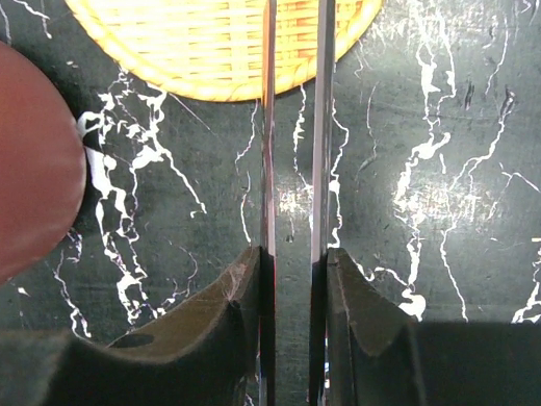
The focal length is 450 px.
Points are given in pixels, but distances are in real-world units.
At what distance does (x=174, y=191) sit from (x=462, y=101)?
17.5 centimetres

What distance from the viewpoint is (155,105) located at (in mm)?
268

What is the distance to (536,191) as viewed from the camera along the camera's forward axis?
0.24m

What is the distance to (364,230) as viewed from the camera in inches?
10.53

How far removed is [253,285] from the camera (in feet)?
0.40

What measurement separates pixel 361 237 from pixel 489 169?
84 mm

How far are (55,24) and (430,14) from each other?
20.6 centimetres

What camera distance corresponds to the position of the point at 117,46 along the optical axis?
0.784ft

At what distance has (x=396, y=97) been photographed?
24.4 cm

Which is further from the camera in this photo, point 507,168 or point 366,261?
point 366,261

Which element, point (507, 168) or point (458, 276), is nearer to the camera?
point (507, 168)

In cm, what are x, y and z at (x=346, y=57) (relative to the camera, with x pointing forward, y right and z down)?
(24.3, 4.2, -7.9)

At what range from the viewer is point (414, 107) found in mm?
244

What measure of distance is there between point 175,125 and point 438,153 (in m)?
0.15

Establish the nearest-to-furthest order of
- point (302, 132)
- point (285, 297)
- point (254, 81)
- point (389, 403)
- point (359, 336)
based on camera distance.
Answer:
point (389, 403) < point (359, 336) < point (254, 81) < point (302, 132) < point (285, 297)

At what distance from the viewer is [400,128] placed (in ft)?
0.81

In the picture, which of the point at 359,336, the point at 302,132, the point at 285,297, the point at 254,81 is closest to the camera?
the point at 359,336

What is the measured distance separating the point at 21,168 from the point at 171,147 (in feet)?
0.27

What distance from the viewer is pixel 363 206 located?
0.26 m

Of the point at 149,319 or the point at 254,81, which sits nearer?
the point at 254,81

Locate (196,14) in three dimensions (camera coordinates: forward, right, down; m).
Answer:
(0.238, -0.038, -0.098)

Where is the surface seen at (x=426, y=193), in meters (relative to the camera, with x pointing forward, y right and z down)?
(0.255, 0.091, -0.006)

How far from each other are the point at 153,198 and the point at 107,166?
0.03m
